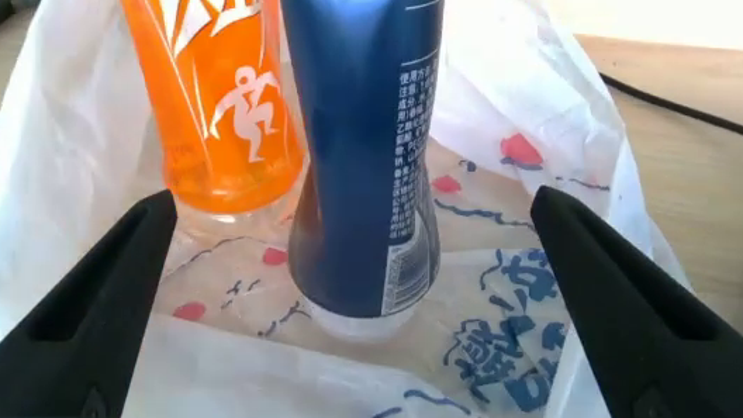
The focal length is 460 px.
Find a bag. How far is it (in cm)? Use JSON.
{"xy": [473, 384], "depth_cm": 15.8}
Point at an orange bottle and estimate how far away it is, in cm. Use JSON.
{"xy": [201, 11], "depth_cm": 15.4}
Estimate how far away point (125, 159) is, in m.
0.203
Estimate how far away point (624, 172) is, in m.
0.196
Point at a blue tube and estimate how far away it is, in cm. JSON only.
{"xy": [363, 13], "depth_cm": 7.8}
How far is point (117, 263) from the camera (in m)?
0.092
